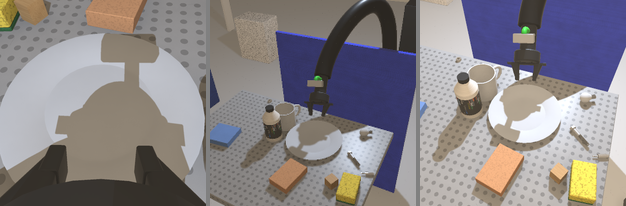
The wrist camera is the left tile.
Q: What's the range from the camera to the plate at (x=101, y=109)? Give it in inches. Leave out the unit.
A: 8
Q: How far does the spot at pixel (x=13, y=168) lie from the point of view of this shot? Give it in inches. Leave out the unit.
A: 6
Q: Tell me how far it is between the block at (x=31, y=10) and the box at (x=115, y=14). Give it in inches. Leave out the unit.
A: 5
Q: What depth does the camera see the box at (x=115, y=14) at? Give it in inches. Leave out the unit.
A: 10
Q: Estimate how far the plate at (x=101, y=109) lies from the spot at pixel (x=107, y=68) in the physical scene. Give it in inches. Leave out the unit.
A: 2
Q: From the camera's point of view, is the spot at pixel (x=107, y=68) or the block at (x=31, y=10) farther away?
A: block at (x=31, y=10)
